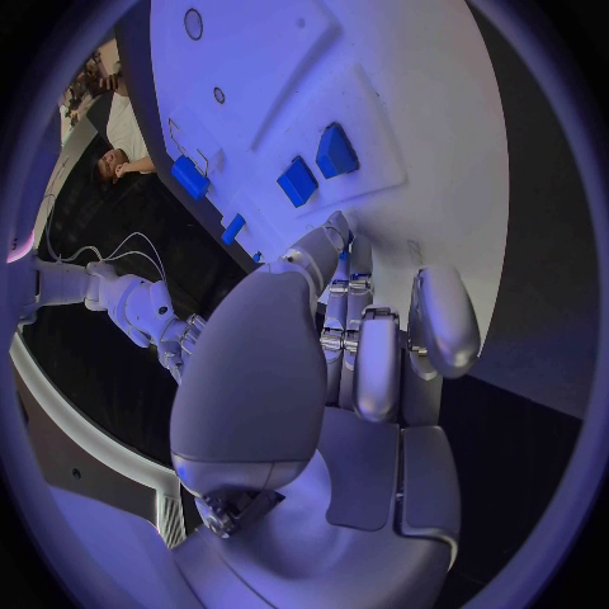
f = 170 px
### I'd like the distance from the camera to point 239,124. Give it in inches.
3.9in.

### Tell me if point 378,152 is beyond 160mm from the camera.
No.

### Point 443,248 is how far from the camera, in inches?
3.4in.

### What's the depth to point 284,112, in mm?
81mm.

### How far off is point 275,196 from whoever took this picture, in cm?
15.6cm.

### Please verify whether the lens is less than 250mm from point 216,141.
Yes.

